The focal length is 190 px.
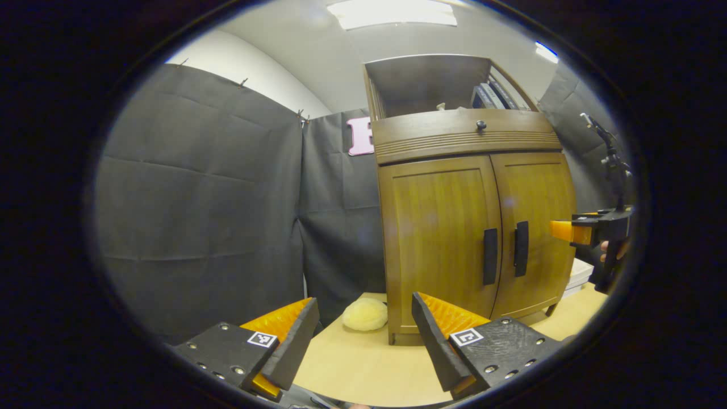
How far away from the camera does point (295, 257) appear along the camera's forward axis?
0.956 m

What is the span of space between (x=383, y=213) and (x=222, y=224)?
708mm

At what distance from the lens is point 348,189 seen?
1.047m

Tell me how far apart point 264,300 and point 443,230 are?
876mm

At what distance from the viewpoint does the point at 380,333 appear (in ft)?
1.729

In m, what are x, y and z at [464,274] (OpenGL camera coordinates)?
(0.247, -0.183, -0.363)

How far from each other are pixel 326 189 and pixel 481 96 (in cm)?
100.2

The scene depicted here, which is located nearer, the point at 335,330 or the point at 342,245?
the point at 335,330

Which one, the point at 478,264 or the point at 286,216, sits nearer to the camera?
the point at 478,264

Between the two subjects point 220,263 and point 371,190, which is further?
point 371,190

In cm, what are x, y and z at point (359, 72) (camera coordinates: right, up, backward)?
(-3.9, 210.6, -184.4)

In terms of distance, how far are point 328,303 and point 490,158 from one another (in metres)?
1.171

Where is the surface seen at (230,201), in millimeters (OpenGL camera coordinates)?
(-620, 32, -693)

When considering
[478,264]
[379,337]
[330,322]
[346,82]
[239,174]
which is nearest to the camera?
[478,264]

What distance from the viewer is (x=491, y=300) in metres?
0.321

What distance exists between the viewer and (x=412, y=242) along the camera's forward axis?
0.419m

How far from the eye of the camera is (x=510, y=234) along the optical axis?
1.033ft

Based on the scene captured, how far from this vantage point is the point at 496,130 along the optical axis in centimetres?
34.0

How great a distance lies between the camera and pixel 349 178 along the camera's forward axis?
1061mm

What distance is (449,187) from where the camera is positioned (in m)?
0.390

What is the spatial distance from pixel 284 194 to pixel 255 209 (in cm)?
23.0

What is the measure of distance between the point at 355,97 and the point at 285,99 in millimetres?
1223

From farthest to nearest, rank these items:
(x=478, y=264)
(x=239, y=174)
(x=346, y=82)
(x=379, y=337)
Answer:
(x=346, y=82) → (x=239, y=174) → (x=379, y=337) → (x=478, y=264)
